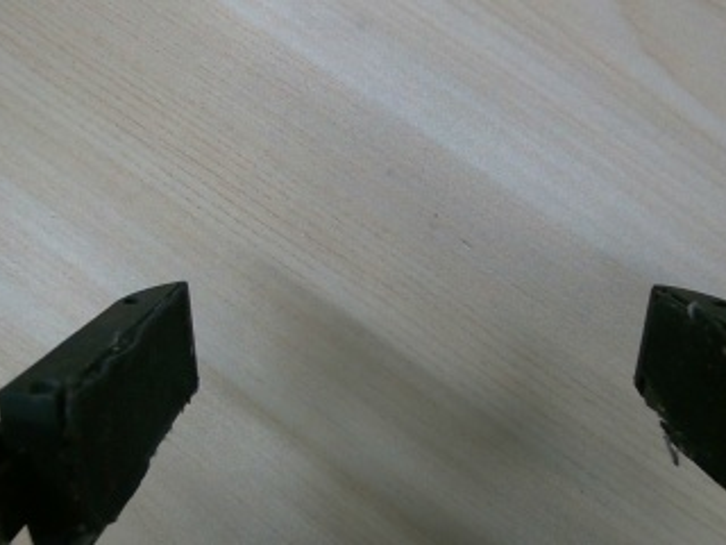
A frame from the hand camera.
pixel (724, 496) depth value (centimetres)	11.9
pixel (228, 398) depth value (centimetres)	12.6
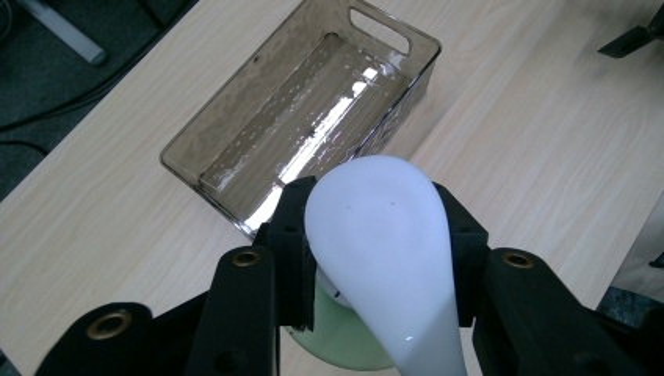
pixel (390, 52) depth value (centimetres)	39.3
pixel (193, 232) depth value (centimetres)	38.3
